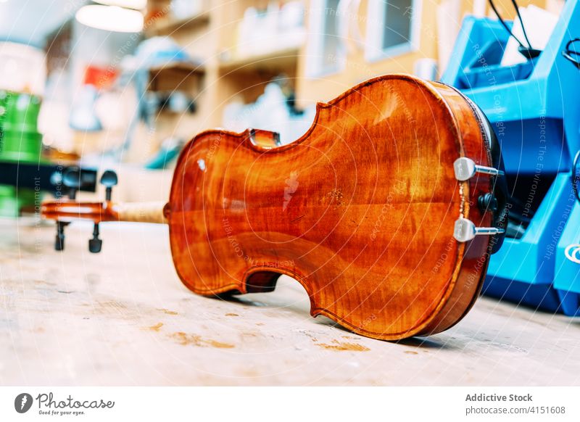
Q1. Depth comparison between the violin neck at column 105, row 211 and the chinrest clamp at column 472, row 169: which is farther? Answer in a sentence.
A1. Measured from the camera, the farther of the violin neck at column 105, row 211 and the chinrest clamp at column 472, row 169 is the violin neck.

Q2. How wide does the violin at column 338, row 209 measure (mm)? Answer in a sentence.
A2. Width-wise, the violin at column 338, row 209 comes in at 208 millimetres.

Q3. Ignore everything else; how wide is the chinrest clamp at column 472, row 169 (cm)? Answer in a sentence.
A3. The width across the chinrest clamp at column 472, row 169 works out to 1.6 centimetres.

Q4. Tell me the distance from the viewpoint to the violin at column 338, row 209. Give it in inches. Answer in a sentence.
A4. The camera is separated from the violin at column 338, row 209 by 34.3 inches.

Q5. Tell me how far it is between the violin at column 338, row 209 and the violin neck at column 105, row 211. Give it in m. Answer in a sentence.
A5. Taking depth into account, the violin at column 338, row 209 and the violin neck at column 105, row 211 are 0.376 metres apart.

